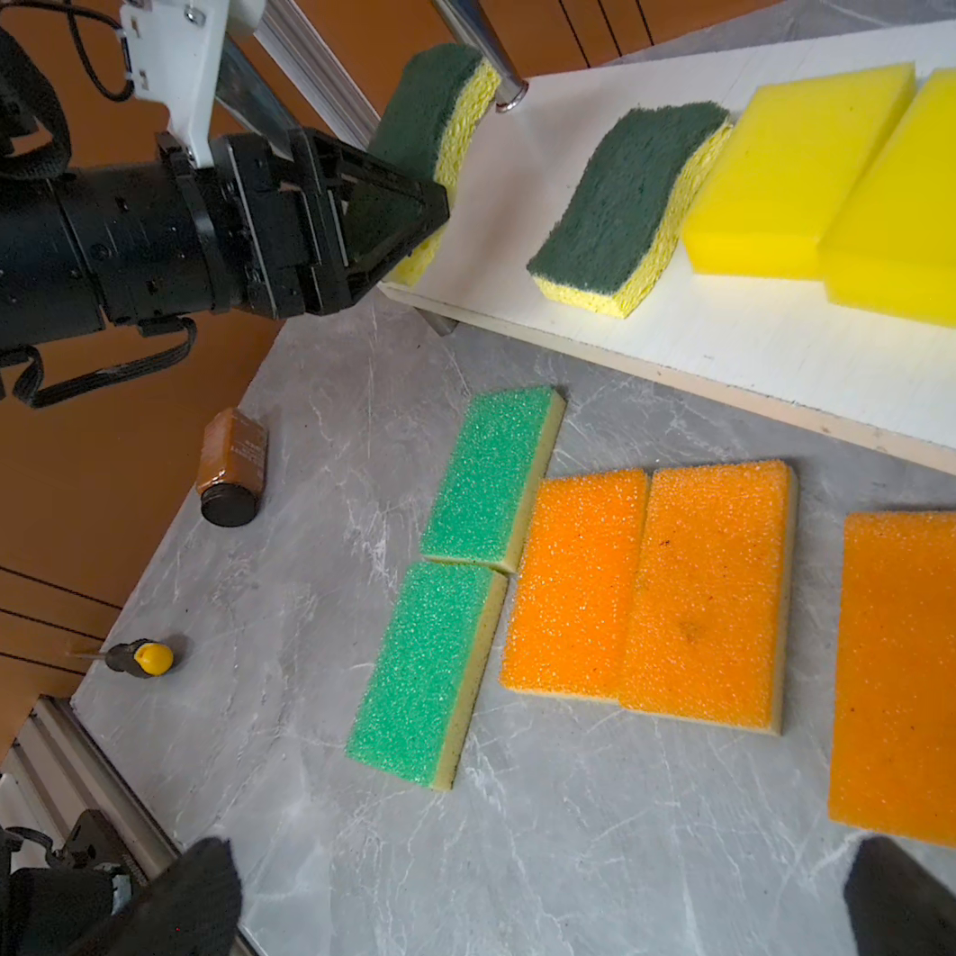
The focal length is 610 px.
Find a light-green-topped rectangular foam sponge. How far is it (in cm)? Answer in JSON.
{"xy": [411, 722], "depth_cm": 34.5}
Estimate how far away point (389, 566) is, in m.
0.434
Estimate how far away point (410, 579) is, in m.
0.394
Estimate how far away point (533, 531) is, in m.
0.348
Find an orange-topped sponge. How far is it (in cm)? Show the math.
Position in the image: (945, 767)
Edge pixels: (950, 512), (950, 845)
Size in the image = 845 - 512 = 333 px
True size: about 11.2 cm
Depth = focal length * true size / size in the image = 610 * 11.2 / 333 = 20.5 cm
